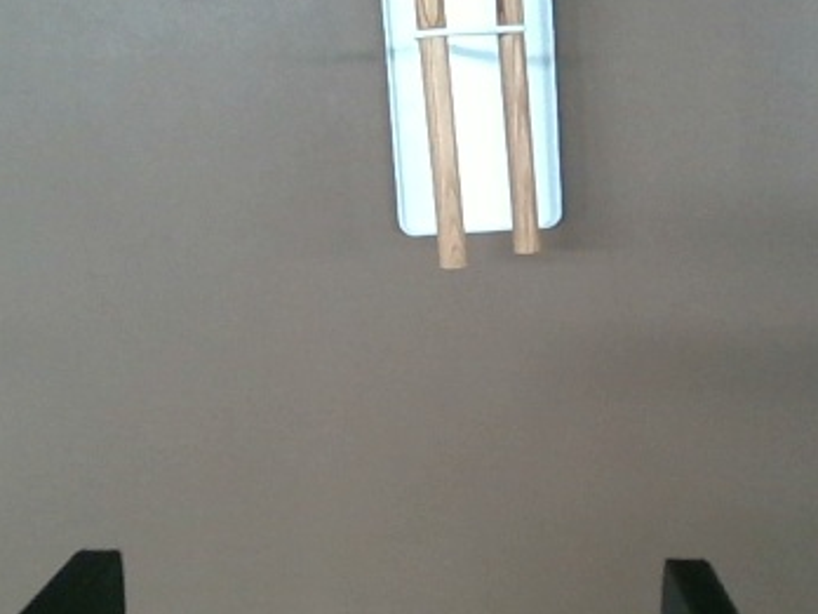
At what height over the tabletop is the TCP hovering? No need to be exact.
447 mm

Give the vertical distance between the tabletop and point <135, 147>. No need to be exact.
0 mm

